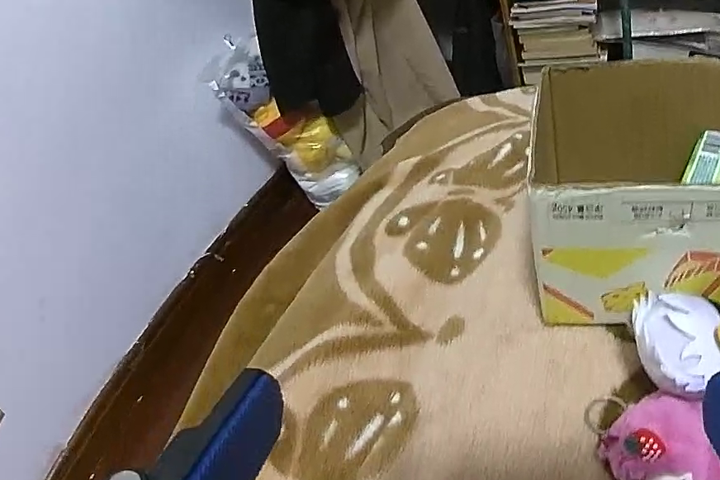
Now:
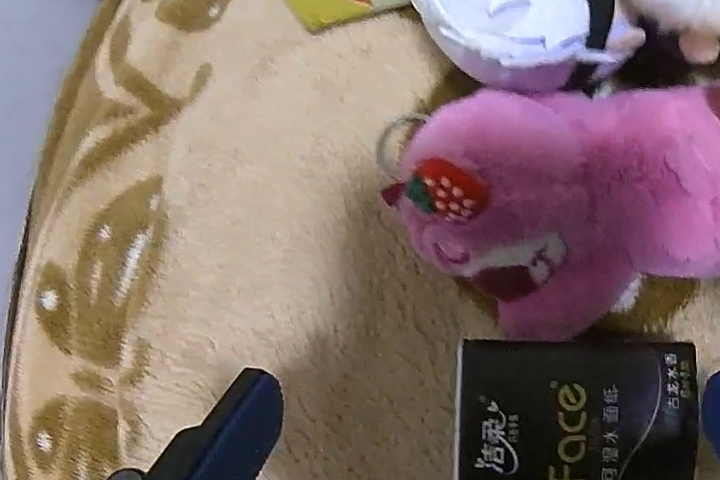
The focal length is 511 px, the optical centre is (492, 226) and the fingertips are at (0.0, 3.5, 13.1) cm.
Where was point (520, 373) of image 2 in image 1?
out of view
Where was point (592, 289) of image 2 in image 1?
out of view
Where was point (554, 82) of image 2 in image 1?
[702, 396]
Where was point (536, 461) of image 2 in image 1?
out of view
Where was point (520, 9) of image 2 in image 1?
[696, 359]
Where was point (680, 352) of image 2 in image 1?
out of view
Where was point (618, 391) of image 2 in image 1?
out of view
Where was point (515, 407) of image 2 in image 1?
out of view
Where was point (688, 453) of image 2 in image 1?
out of view
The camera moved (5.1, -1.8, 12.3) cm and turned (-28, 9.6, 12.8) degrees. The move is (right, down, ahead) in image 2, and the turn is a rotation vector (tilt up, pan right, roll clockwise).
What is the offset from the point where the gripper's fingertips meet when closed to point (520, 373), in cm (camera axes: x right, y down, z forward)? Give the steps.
In image 1: out of view, so can't triangulate
Estimated depth ~ 12.4 cm
Right of the camera = (x - centre x) * depth / focal length = (520 - 492) * 12.4 / 511 = 0.7 cm
Down from the camera = (y - centre y) * depth / focal length = (373 - 226) * 12.4 / 511 = 3.6 cm
Offset = (right, down, depth) - fingertips = (0.7, 3.6, 12.4) - (0.0, 3.5, 13.1) = (0.7, 0.1, -0.7) cm
Between the fingers? yes
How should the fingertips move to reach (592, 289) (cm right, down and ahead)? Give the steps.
In image 1: out of view, so can't triangulate
Estimated depth ~ 13.3 cm
Right of the camera = (x - centre x) * depth / focal length = (592 - 492) * 13.3 / 511 = 2.6 cm
Down from the camera = (y - centre y) * depth / focal length = (289 - 226) * 13.3 / 511 = 1.6 cm
Offset = (right, down, depth) - fingertips = (2.6, 1.6, 13.3) - (0.0, 3.5, 13.1) = (2.6, -1.9, 0.2) cm
Between the fingers? maybe
